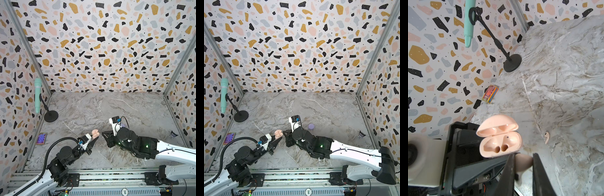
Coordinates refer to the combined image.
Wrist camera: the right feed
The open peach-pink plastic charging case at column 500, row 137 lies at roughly 13.2 cm from the camera.
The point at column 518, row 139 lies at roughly 12.6 cm from the camera.
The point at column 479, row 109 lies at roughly 61.0 cm from the camera.
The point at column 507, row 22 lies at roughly 67.8 cm from the camera.
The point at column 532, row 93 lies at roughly 44.2 cm from the camera.
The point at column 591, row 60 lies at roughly 34.9 cm from the camera.
